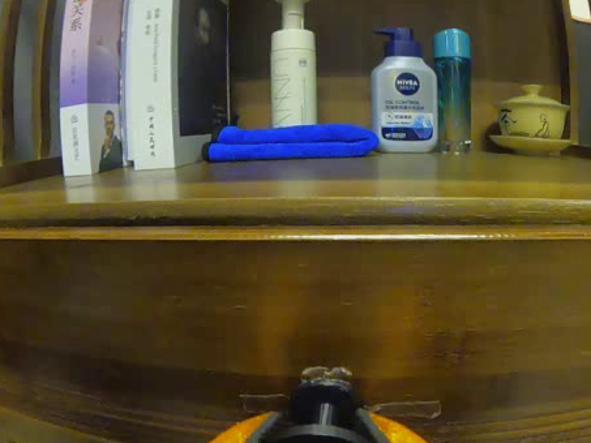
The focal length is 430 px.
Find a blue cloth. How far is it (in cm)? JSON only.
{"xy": [334, 140], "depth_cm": 33.0}
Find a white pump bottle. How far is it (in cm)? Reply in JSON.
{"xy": [294, 39], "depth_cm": 34.7}
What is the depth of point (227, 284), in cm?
15.2
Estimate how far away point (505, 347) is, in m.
0.151
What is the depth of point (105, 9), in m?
0.260
